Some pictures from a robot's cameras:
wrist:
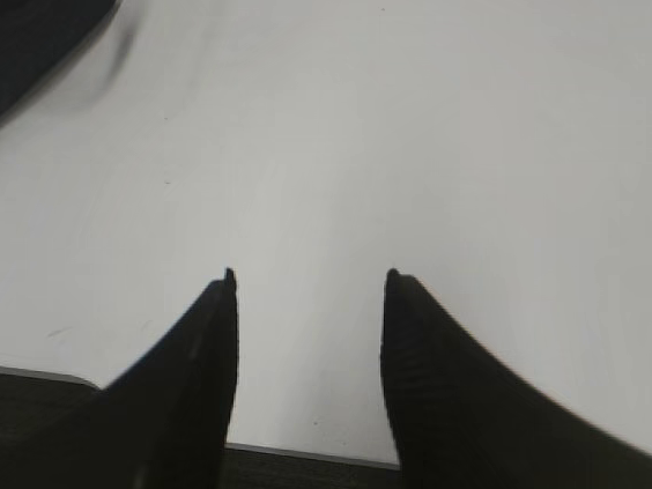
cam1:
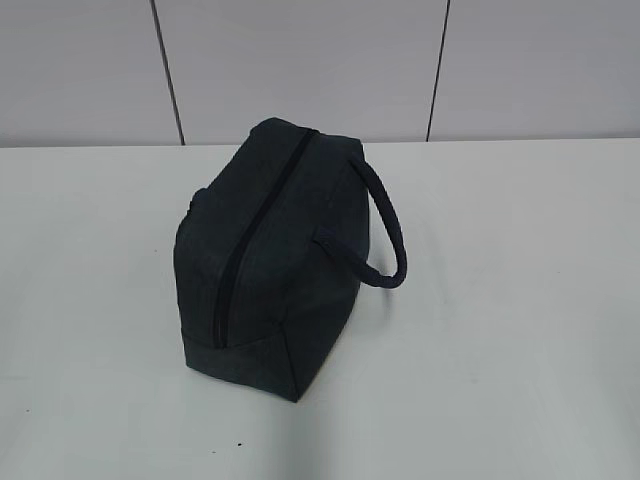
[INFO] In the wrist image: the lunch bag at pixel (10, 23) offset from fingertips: Left: 20.1 centimeters, up: 1.9 centimeters, forward: 31.9 centimeters
